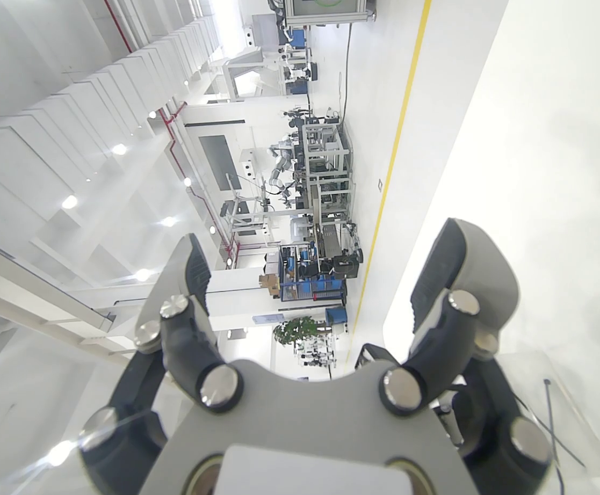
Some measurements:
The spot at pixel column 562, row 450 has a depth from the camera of 0.24 meters.
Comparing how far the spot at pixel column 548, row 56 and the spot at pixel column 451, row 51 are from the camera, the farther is the spot at pixel column 451, row 51.
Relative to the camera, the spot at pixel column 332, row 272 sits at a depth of 5.00 meters.
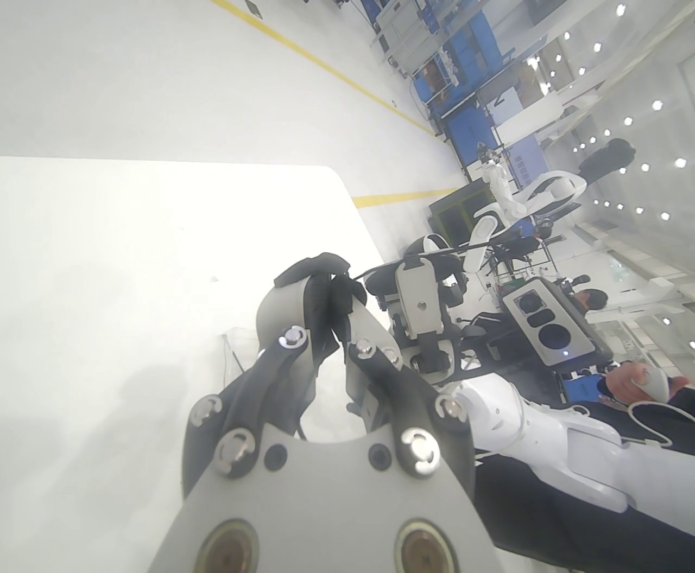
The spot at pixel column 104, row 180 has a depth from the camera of 0.29 meters.
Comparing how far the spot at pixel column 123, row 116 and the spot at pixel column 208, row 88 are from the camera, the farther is the spot at pixel column 208, row 88.
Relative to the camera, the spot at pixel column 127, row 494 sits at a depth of 0.22 meters.
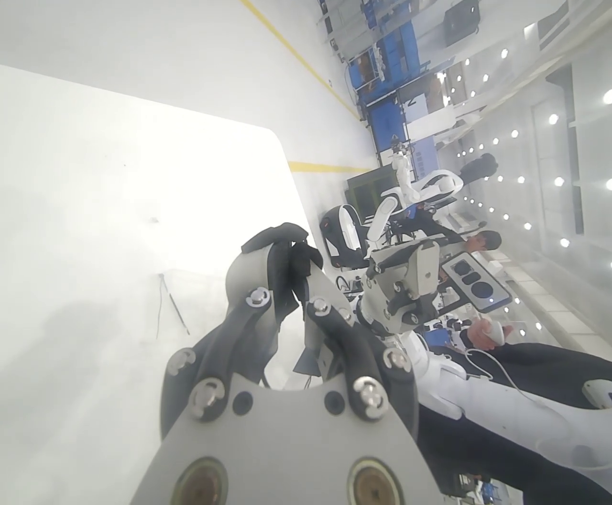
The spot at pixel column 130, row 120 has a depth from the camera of 0.31 meters.
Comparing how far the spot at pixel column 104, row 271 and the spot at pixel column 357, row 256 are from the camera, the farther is the spot at pixel column 357, row 256.
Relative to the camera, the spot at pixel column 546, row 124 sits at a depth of 5.09 meters.
